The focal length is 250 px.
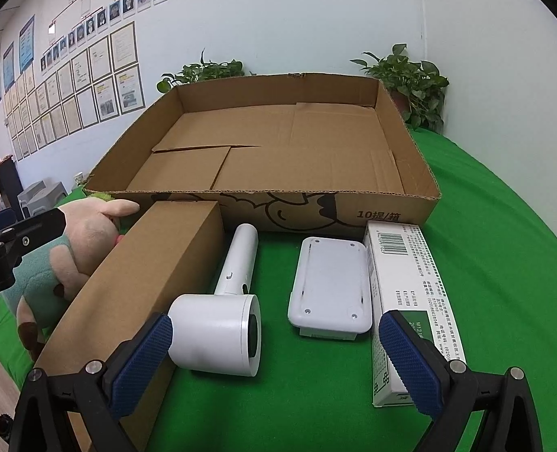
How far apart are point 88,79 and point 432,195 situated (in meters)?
2.13

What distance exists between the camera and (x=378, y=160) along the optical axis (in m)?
0.35

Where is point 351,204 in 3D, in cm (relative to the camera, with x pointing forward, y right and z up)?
(23.7, 7.0, 2.2)

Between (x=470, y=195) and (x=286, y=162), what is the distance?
0.36 m

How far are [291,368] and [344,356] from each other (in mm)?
43

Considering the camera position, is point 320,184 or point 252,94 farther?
point 252,94

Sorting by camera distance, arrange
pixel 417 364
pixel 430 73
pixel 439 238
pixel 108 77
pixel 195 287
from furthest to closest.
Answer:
pixel 108 77 → pixel 430 73 → pixel 439 238 → pixel 195 287 → pixel 417 364

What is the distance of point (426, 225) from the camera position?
29.8 centimetres

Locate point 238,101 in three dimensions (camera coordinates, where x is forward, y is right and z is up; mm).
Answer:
(497, -86, 274)

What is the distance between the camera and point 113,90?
125.1 cm

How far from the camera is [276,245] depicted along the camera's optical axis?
0.29m

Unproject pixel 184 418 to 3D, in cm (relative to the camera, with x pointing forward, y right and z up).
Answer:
(13.6, -7.0, -14.2)

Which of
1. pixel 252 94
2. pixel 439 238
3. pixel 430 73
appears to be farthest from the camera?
pixel 430 73

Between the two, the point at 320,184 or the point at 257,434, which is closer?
the point at 257,434

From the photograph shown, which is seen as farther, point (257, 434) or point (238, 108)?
point (238, 108)

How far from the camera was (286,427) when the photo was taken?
0.13 m

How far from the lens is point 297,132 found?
16.39 inches

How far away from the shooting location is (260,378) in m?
0.16

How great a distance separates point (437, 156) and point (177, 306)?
0.69m

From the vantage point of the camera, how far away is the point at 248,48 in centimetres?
105.0

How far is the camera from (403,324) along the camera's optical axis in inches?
3.54

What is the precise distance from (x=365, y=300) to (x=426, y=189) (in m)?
0.15

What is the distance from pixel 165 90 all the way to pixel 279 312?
3.473ft
